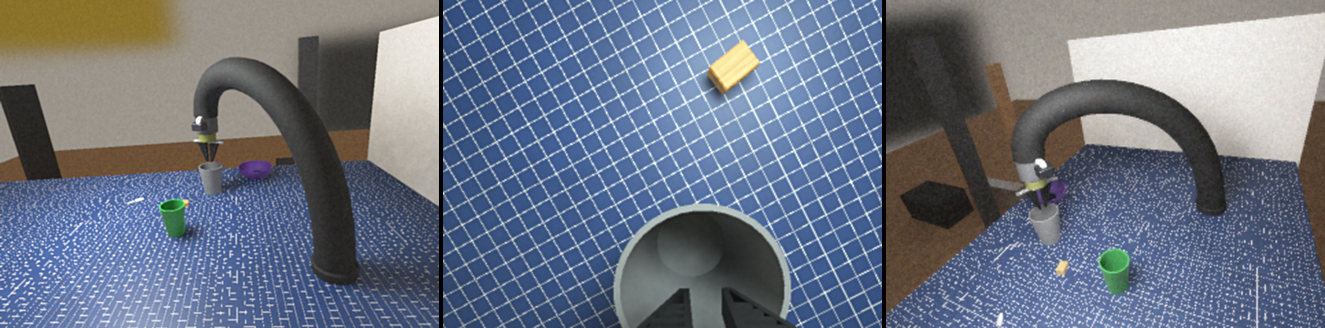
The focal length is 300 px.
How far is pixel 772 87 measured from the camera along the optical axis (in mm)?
231

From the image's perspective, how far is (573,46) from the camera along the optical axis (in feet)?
0.780

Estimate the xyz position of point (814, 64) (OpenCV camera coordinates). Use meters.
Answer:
(0.115, -0.074, 0.231)

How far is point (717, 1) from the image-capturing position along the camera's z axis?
0.234 metres

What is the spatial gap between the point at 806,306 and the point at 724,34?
22.2cm

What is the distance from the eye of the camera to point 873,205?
0.226m

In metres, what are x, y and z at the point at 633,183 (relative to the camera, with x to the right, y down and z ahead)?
(-0.022, 0.017, 0.234)

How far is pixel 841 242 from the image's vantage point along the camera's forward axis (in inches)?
8.91

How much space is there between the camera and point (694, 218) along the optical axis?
0.746 ft

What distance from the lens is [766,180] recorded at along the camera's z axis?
23.0cm

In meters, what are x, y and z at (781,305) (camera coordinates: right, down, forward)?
(0.057, 0.068, 0.134)

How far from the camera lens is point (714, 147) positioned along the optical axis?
23.2 centimetres

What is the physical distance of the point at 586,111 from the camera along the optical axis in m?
0.236
